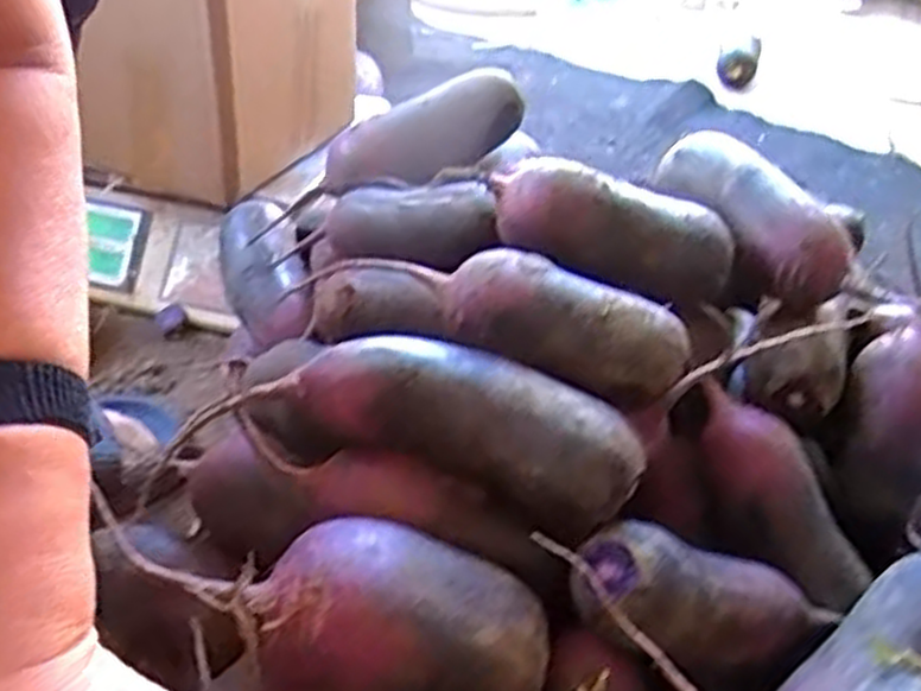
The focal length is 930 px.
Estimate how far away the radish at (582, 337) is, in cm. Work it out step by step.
Opposite edges: (449, 276), (685, 372)
Real span ≈ 12.6 cm
Span in the image = sqrt((685 - 449)^2 + (372 - 276)^2) = 255 px
Depth = focal length * real span / span in the image = 930 * 12.6 / 255 = 46.0 cm
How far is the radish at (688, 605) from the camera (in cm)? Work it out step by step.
Opposite edges: (580, 545), (812, 632)
Real span ≈ 11.6 cm
Span in the image = sqrt((812 - 580)^2 + (632 - 545)^2) = 248 px
Depth = focal length * real span / span in the image = 930 * 11.6 / 248 = 43.5 cm
